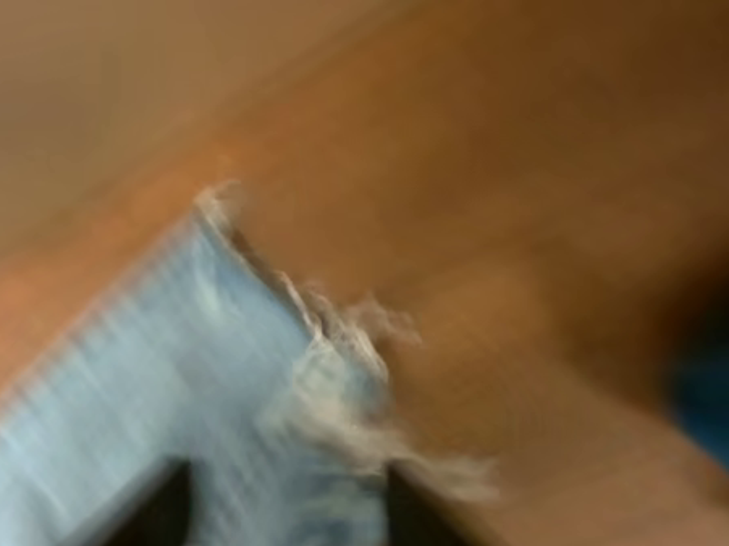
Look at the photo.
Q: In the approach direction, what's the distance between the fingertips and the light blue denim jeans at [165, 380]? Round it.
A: 0.14 m
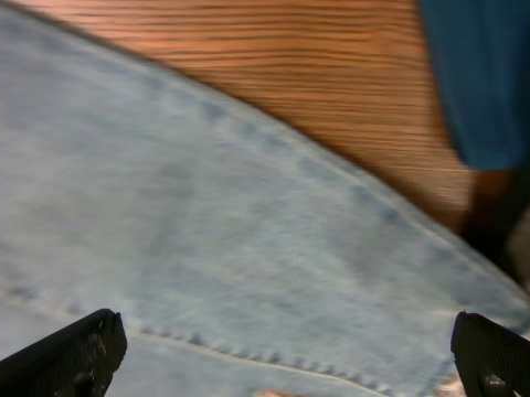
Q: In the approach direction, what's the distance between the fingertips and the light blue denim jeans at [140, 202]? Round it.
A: 0.09 m
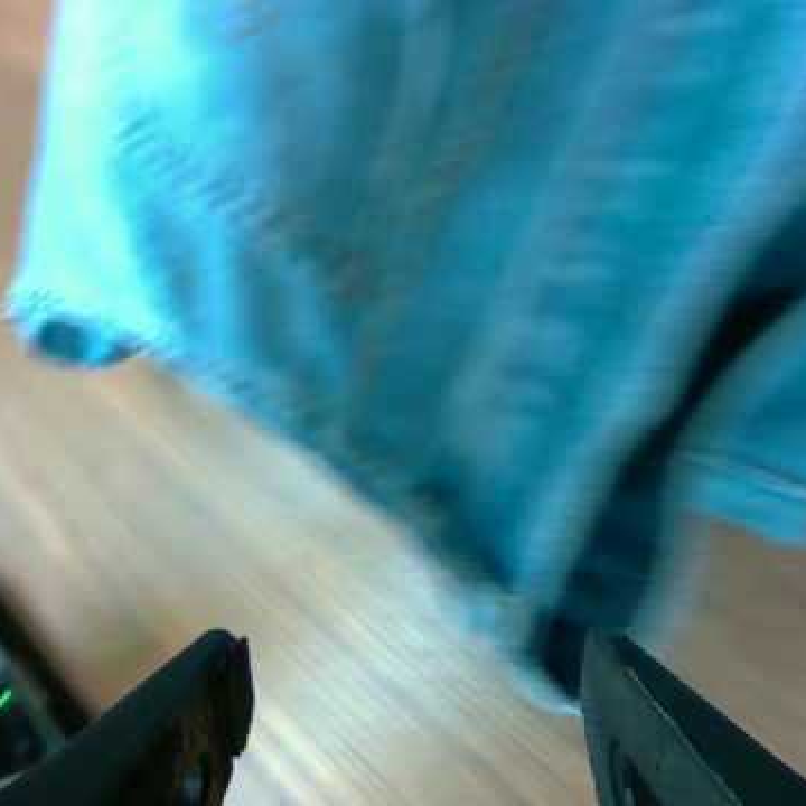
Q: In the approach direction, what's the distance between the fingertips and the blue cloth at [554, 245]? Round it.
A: 0.13 m
